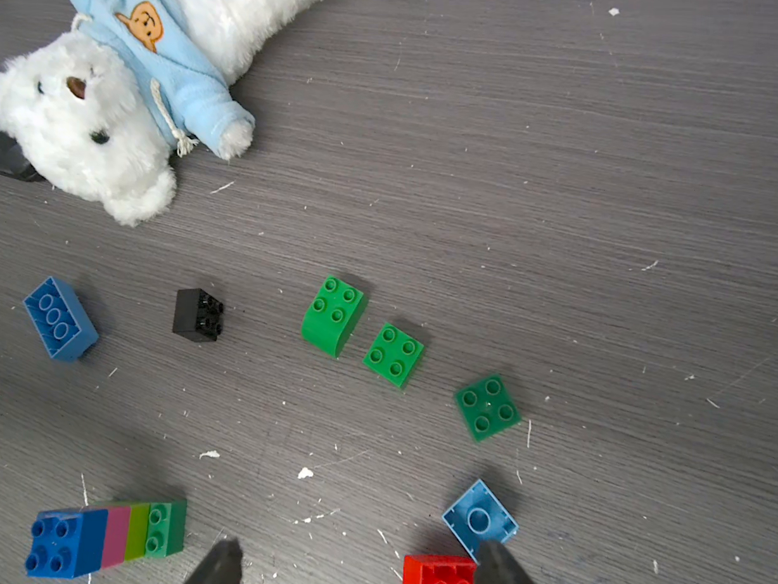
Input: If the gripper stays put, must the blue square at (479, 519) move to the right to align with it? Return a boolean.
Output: False
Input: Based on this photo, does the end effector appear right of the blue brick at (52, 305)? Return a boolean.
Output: True
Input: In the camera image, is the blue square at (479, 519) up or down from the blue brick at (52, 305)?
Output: Down
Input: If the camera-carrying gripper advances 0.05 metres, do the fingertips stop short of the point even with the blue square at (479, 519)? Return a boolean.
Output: True
